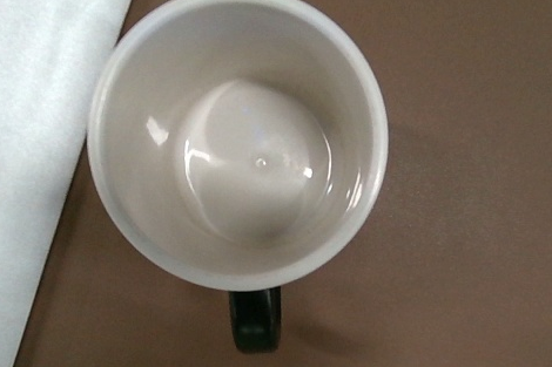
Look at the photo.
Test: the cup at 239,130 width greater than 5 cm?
yes
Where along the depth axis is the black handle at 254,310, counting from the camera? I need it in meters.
~0.179 m
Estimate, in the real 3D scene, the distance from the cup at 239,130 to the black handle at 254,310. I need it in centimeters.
~9.4 cm
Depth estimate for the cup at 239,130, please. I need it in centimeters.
~22.5 cm
